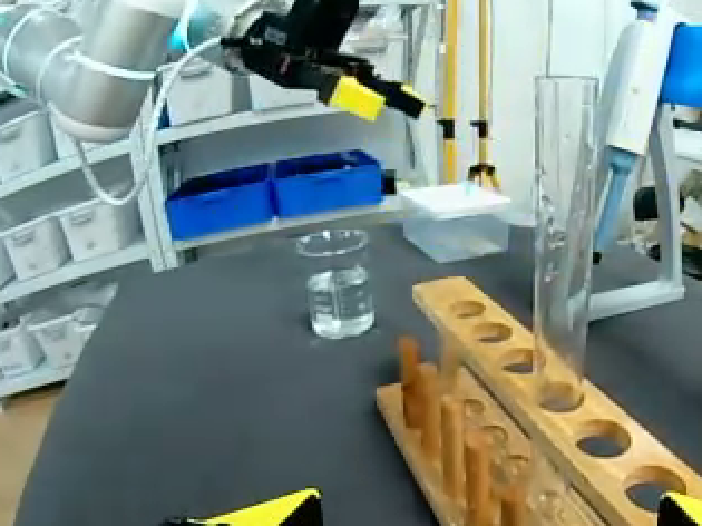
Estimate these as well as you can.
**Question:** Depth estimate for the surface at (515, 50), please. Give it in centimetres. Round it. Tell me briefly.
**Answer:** It's roughly 227 cm from the lens.

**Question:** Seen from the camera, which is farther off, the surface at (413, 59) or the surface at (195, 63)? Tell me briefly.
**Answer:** The surface at (413, 59) is farther.

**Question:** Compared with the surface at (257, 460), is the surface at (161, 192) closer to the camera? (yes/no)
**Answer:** no

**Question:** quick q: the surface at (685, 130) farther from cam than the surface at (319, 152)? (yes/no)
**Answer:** no

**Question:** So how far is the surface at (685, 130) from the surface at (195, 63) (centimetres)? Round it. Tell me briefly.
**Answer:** approx 210 cm

